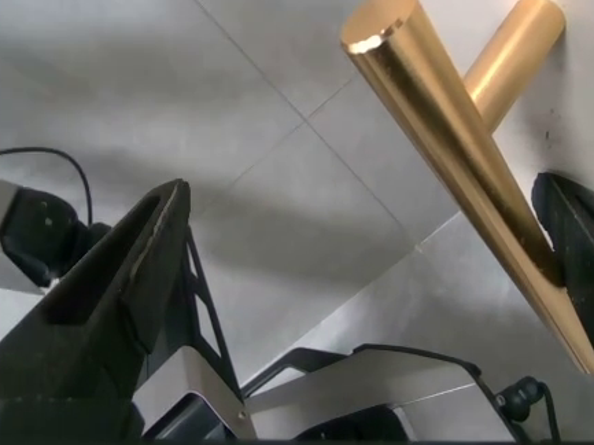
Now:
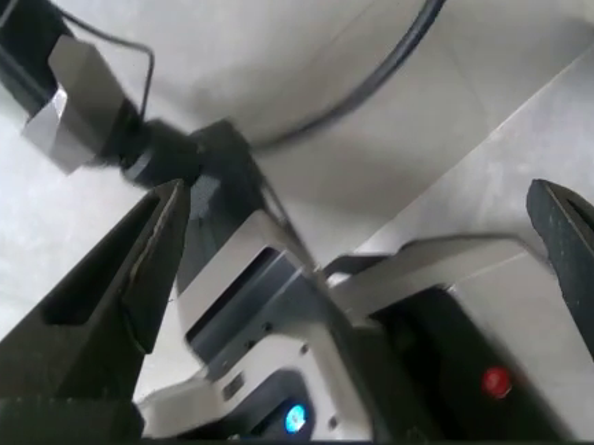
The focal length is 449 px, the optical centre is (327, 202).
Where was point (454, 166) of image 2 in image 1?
[434, 237]
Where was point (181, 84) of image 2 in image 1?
[146, 167]
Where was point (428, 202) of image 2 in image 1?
[405, 272]
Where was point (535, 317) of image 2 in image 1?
out of view
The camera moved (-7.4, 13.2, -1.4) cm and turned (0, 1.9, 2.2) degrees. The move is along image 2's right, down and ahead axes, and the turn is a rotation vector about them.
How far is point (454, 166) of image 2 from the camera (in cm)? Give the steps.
In image 1: (434, 237)
Lens distortion: small
With the camera's turn undone = (434, 237) rotated by (0, -1.9, -2.2) degrees = (420, 233)
Shift in y = 233 - 166 = 67 px
Pixels from centre = 233 - 202 = 31 px
Depth = (focal length * move down - pixels from centre * move ahead) / shift = (449 * 13.2 - 31 * (-1.4)) / 67 = (5926.8 - (-43.4)) / 67 = 5970.2 / 67 = 89.1 cm
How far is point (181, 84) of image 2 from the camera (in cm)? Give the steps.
In image 1: (146, 167)
Lens distortion: small
With the camera's turn undone = (146, 167) rotated by (0, -1.9, -2.2) degrees = (127, 174)
Shift in y = 174 - 84 = 90 px
Pixels from centre = 174 - 202 = -28 px
Depth = (focal length * move down - pixels from centre * move ahead) / shift = (449 * 13.2 - (-28) * (-1.4)) / 90 = (5926.8 - 39.2) / 90 = 5887.6 / 90 = 65.4 cm
